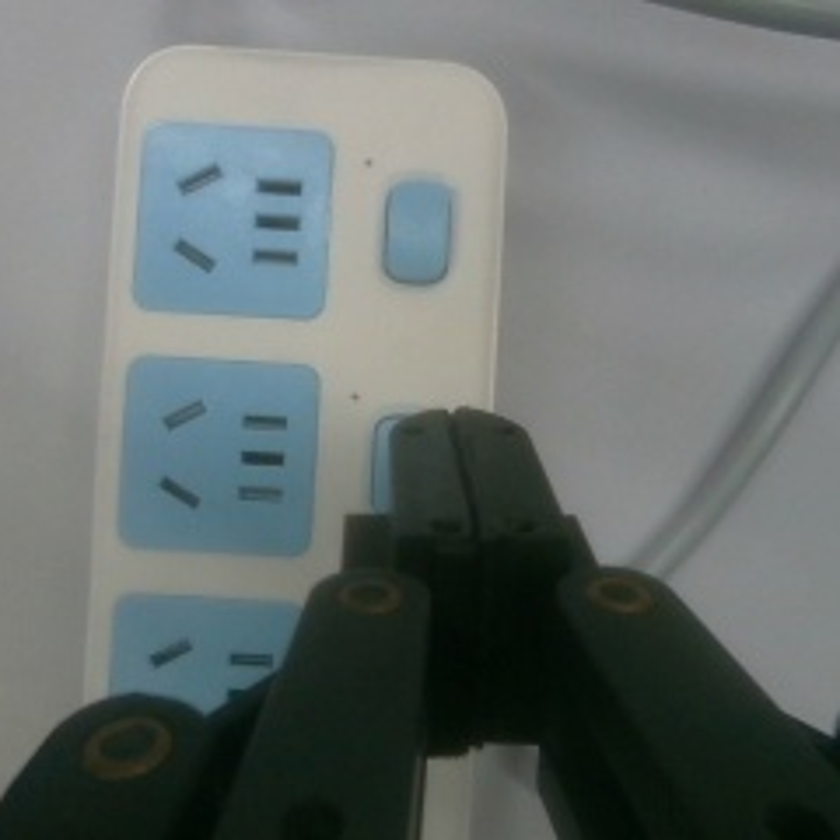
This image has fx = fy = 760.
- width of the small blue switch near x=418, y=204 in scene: 1.1 cm
